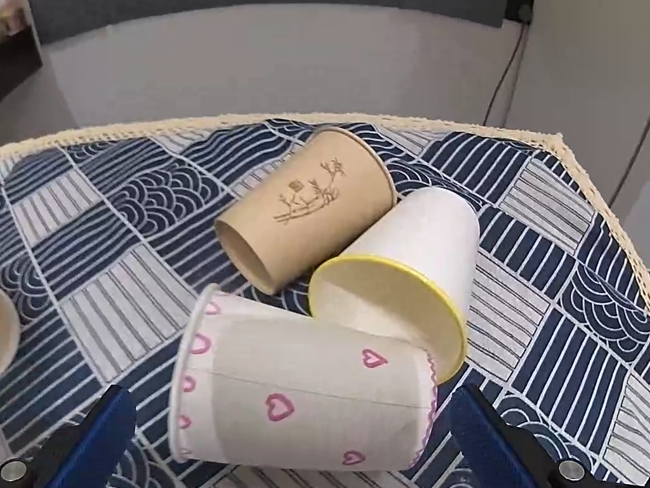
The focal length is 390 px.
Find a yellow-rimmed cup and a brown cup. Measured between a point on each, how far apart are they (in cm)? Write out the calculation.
Yellow-rimmed cup: at (403, 282), depth: about 14.4 cm
Brown cup: at (332, 190), depth: about 19.6 cm
Offset in the image plane: about 5.1 cm
Depth offset = 19.6 - 14.4 = 5.2 cm
Total distance = sqrt(offset in the image plane^2 + depth offset^2) = sqrt(5.1^2 + 5.2^2) = 7.3 cm
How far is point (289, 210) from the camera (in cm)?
19.0
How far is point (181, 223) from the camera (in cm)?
26.3
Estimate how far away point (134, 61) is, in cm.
81.7
